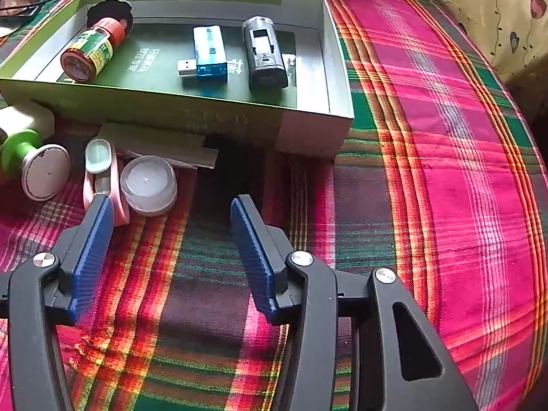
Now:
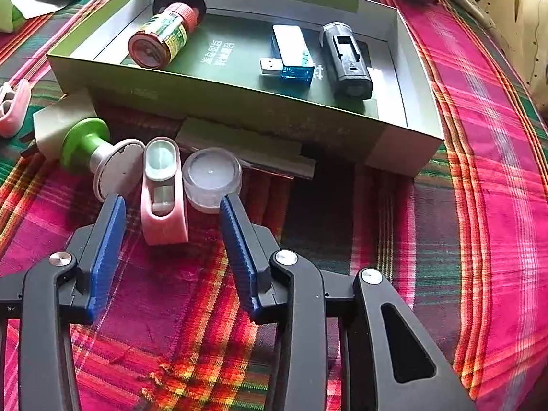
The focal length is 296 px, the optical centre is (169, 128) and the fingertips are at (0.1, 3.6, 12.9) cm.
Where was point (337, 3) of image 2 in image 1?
out of view
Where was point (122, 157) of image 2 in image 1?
[45, 160]
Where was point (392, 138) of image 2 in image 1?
[300, 123]
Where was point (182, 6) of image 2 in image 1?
[110, 20]
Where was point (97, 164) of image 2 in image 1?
[24, 167]
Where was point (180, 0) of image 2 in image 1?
[108, 14]
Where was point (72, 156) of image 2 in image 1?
[9, 163]
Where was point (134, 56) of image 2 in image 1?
[67, 71]
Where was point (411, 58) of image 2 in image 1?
[333, 42]
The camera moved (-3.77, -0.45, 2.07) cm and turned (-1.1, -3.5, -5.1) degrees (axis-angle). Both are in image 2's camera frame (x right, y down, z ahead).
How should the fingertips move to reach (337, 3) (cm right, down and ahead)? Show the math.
In image 1: out of view, so can't triangulate
Depth by eye ≈ 20.4 cm
Right of the camera ≈ 14.3 cm
Down from the camera ≈ -10.5 cm
Offset = (right, down, depth) - fingertips = (14.3, -10.5, 20.4) - (0.1, 3.6, 12.9) = (14.2, -14.1, 7.5) cm
Would the fingertips close on that exact spot? no
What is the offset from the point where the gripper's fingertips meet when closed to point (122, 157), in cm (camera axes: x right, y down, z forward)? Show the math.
In image 1: (45, 160)
Lens distortion: too large to triangulate
Depth by eye ≈ 13.3 cm
Right of the camera = (x - centre x) * depth / focal length = (122 - 169) * 13.3 / 296 = -2.1 cm
Down from the camera = (y - centre y) * depth / focal length = (157 - 128) * 13.3 / 296 = 1.3 cm
Offset = (right, down, depth) - fingertips = (-2.1, 1.3, 13.3) - (0.1, 3.6, 12.9) = (-2.2, -2.3, 0.4) cm
Would the fingertips close on that exact spot? no
